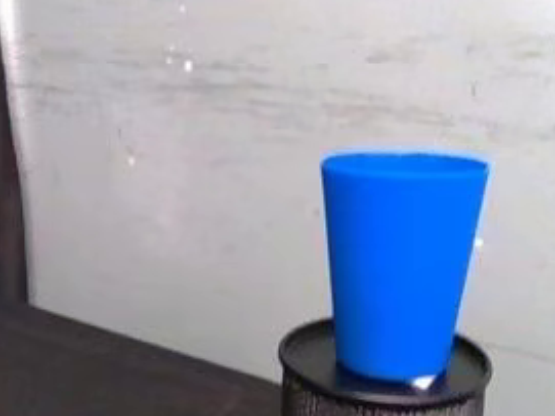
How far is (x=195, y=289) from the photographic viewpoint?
933mm

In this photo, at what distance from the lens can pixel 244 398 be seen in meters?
0.513

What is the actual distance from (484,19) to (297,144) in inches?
8.30

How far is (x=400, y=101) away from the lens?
0.755m

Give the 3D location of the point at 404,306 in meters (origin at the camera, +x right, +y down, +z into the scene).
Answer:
(0.046, 0.037, 0.315)

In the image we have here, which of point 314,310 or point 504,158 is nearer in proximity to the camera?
point 504,158

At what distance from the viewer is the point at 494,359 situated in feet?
2.473

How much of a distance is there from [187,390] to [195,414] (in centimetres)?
3.6

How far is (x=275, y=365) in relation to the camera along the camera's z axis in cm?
89.1

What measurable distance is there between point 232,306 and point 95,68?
0.330 meters

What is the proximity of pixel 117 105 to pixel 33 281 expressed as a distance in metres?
0.309

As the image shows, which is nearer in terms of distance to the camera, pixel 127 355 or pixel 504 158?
pixel 127 355

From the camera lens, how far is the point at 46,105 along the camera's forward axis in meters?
1.019

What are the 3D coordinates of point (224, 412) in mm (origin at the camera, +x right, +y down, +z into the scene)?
(-33, 126, 493)

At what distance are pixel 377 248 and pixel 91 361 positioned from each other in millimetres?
312

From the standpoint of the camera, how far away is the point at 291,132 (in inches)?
32.41

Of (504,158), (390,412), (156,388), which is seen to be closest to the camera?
(390,412)

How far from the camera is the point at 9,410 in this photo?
477 mm

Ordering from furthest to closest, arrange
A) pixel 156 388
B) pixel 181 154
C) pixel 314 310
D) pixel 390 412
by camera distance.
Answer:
pixel 181 154
pixel 314 310
pixel 156 388
pixel 390 412

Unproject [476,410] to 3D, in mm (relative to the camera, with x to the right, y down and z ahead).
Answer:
(74, 78, 323)

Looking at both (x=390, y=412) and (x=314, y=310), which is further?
(x=314, y=310)

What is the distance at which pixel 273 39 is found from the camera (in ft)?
2.675

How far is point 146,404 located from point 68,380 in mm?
63
